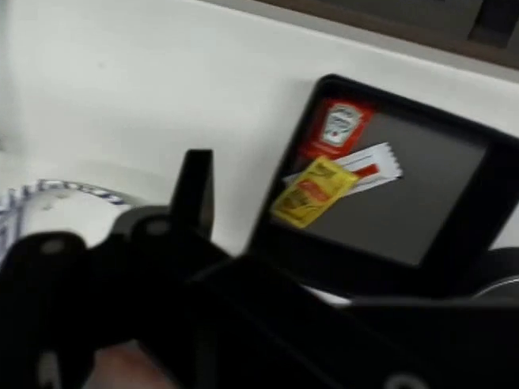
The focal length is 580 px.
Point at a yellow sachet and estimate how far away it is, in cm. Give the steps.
Location: (326, 182)
Opposite edges: (297, 177), (328, 207)
Apparent size = sqrt((328 - 297)^2 + (207 - 177)^2) = 43 px
True size ≈ 3.7 cm
Distance = focal length * true size / apparent size = 580 * 3.7 / 43 = 49.9 cm
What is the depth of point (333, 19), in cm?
46.8
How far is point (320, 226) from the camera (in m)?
0.494
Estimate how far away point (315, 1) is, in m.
0.464
